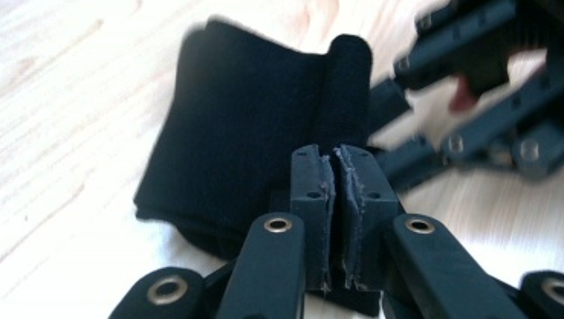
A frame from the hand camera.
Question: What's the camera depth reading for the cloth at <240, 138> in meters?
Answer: 0.111 meters

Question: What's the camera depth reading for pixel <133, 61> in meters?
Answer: 0.199 meters

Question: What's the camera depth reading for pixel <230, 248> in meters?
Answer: 0.108 meters

